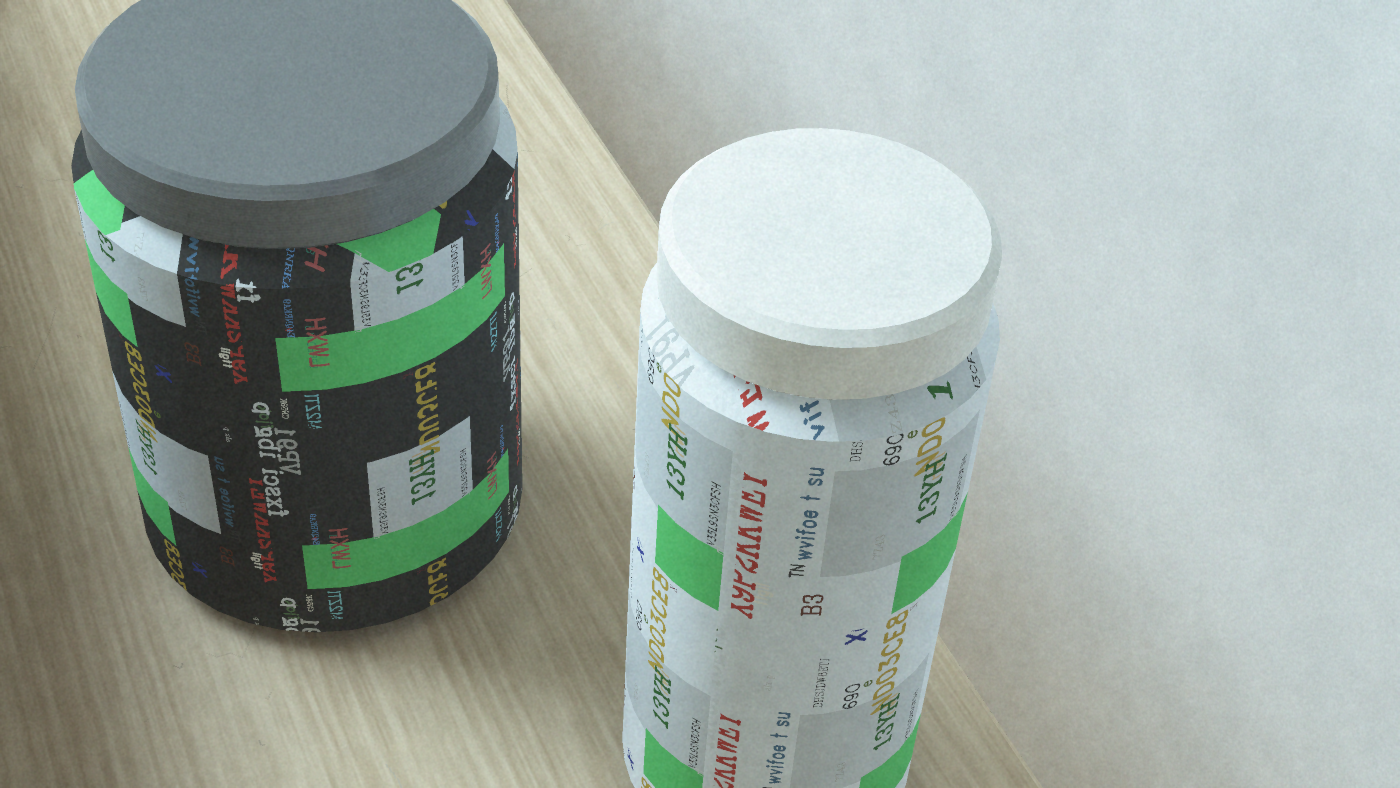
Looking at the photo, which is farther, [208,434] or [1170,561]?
[1170,561]

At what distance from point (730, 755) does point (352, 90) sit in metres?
0.147

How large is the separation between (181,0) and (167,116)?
0.040 metres

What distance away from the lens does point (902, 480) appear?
0.325 m

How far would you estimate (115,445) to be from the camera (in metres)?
0.482

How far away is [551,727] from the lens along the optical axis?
1.401 feet

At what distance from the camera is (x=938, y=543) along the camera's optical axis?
34.7cm

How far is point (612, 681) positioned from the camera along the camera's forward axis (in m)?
0.437

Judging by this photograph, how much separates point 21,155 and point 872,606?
12.98 inches

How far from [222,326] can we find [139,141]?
0.038 metres

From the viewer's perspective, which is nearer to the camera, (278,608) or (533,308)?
(278,608)

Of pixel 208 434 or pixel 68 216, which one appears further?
pixel 68 216

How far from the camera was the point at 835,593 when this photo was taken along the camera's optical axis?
34.0 centimetres

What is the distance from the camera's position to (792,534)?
12.98 inches

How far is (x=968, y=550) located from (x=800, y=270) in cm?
54.4

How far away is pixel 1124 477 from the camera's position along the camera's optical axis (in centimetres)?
70.9

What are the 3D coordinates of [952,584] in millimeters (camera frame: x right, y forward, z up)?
(111, 864, -84)

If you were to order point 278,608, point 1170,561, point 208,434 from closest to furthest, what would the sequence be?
point 208,434
point 278,608
point 1170,561

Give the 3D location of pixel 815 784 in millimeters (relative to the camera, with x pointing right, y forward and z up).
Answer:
(22, 380, -75)

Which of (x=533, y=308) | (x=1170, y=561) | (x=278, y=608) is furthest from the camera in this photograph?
(x=1170, y=561)

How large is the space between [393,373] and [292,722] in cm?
8.7

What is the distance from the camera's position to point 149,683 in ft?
1.411

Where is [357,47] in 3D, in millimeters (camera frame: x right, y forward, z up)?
(-68, 390, 69)
